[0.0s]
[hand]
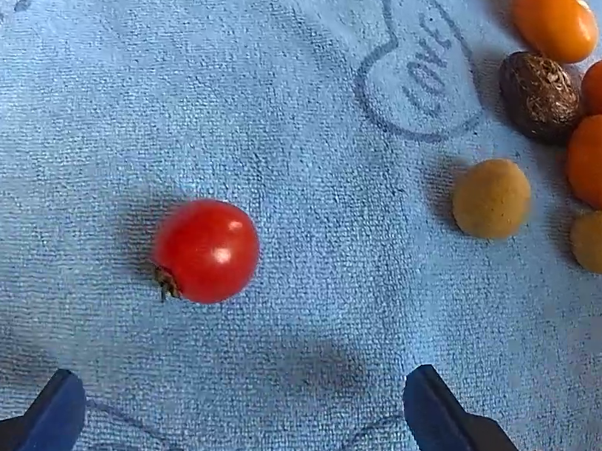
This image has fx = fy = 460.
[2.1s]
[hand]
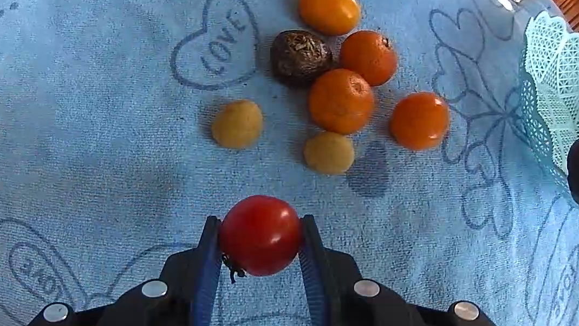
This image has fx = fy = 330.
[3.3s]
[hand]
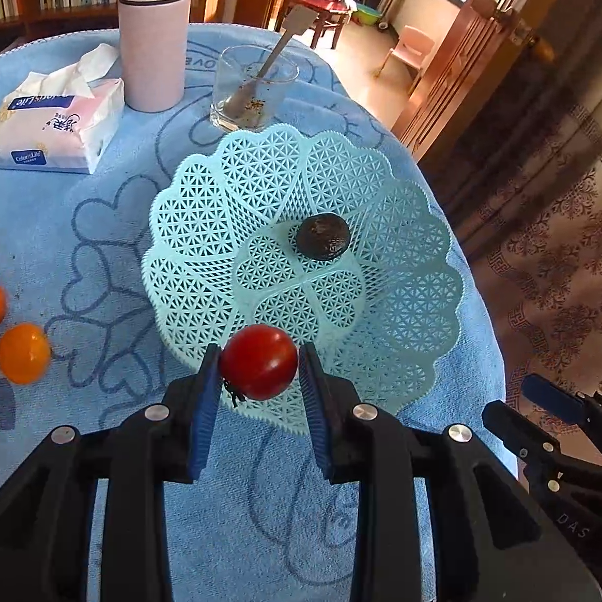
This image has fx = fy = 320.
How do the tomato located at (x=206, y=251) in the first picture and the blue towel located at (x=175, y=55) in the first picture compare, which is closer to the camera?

the tomato

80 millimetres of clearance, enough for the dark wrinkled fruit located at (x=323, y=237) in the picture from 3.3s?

yes

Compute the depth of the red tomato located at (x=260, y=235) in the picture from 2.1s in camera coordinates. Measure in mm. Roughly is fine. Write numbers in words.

one hundred five millimetres

